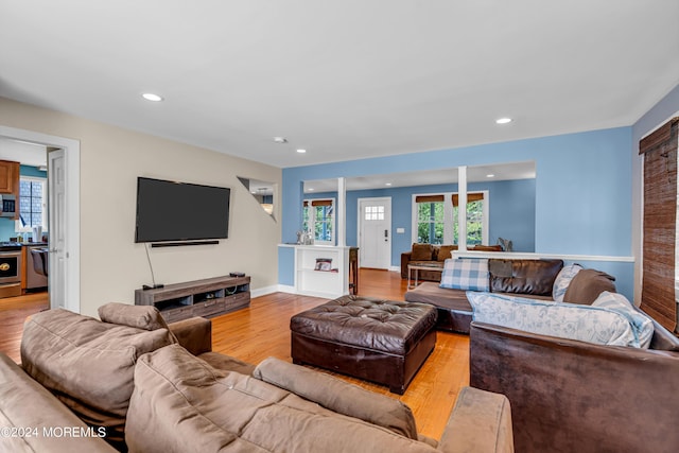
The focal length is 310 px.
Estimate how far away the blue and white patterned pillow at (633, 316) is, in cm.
142.7
